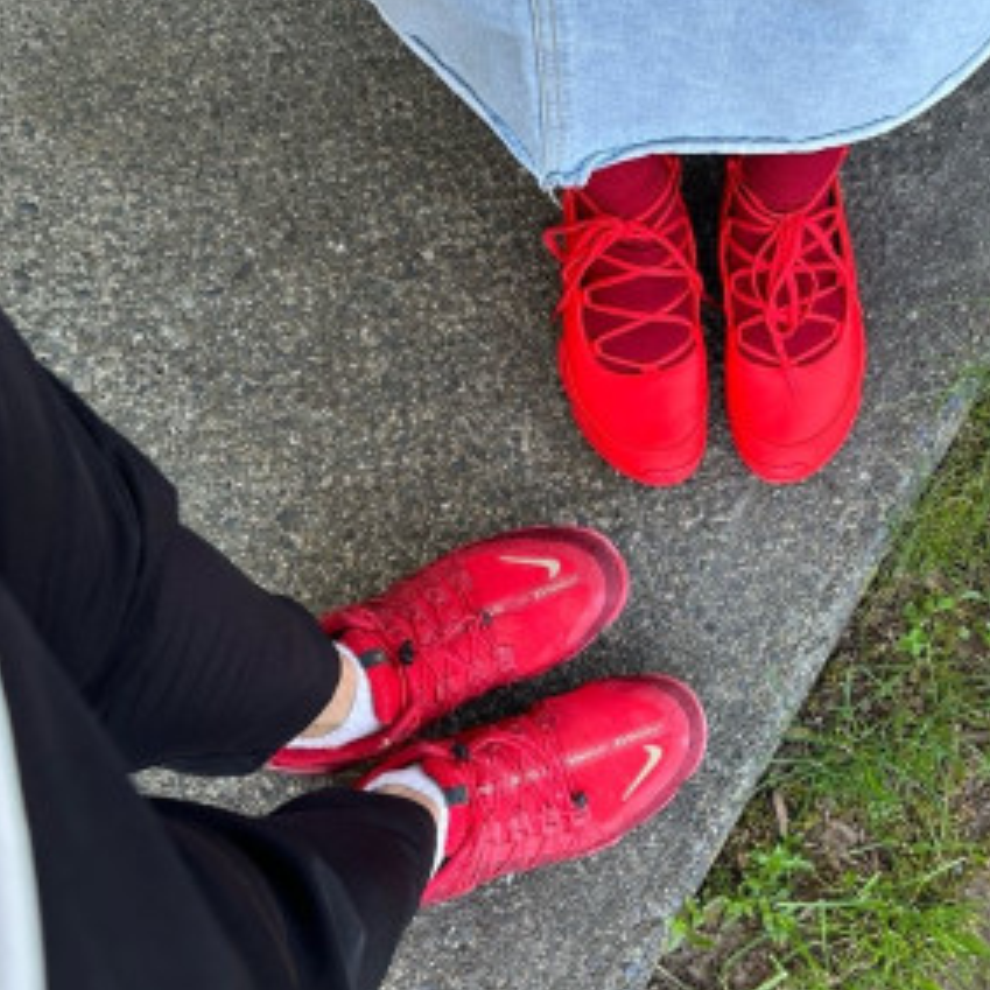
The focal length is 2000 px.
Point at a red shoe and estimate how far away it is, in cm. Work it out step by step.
Position in the image: (470, 631)
Opposite edges: (271, 760), (613, 547)
Size in the image = √((613 − 271)² + (760 − 547)²) = 403 px
Actual size ≈ 25.0 cm
Distance from the camera = focal length × actual size / size in the image = 2000 × 25.0 / 403 = 124.1 cm
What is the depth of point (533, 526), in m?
1.284
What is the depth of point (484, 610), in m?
1.236
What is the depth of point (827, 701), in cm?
128.4
